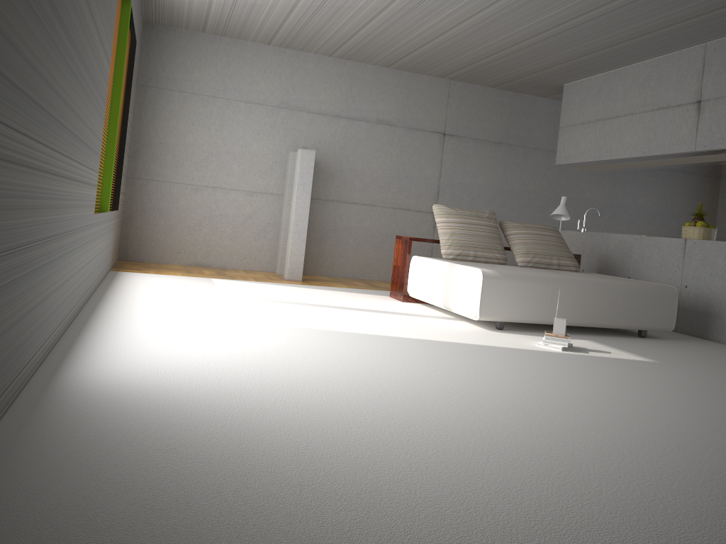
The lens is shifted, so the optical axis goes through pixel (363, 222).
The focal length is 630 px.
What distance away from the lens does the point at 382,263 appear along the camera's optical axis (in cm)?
931

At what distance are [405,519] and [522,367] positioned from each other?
241 cm

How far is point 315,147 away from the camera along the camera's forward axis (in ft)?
29.4

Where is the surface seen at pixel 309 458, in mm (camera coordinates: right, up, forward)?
(-177, -785, 2076)

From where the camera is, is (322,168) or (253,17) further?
(322,168)

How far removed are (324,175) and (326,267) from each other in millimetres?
1328

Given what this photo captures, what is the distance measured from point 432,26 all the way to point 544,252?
9.38 ft

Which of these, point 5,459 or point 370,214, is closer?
point 5,459

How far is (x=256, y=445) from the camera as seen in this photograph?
2.15 meters

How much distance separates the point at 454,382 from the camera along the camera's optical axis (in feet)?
11.0

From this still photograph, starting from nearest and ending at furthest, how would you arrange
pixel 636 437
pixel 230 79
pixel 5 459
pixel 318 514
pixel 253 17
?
pixel 318 514
pixel 5 459
pixel 636 437
pixel 253 17
pixel 230 79

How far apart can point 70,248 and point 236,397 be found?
1.42 m

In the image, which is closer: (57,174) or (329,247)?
(57,174)

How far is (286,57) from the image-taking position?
879 cm

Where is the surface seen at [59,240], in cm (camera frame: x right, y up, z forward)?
(-145, -9, 298)

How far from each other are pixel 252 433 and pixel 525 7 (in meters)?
5.39

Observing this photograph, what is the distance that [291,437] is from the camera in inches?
88.9

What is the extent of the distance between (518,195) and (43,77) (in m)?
8.58

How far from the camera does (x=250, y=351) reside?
141 inches

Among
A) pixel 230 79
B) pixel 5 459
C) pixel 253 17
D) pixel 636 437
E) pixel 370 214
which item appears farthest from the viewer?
pixel 370 214

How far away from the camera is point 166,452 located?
78.6 inches

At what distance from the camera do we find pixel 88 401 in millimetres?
2412

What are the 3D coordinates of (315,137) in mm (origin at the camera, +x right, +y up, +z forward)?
(-683, 1212, 8947)
